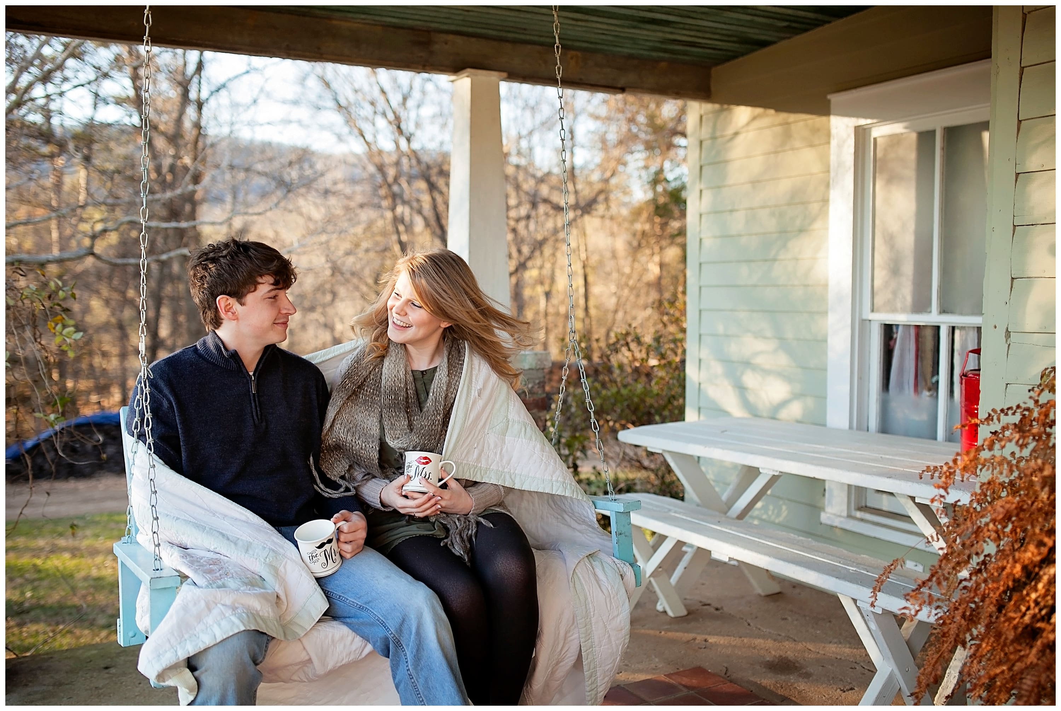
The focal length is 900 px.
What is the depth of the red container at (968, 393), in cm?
305.3
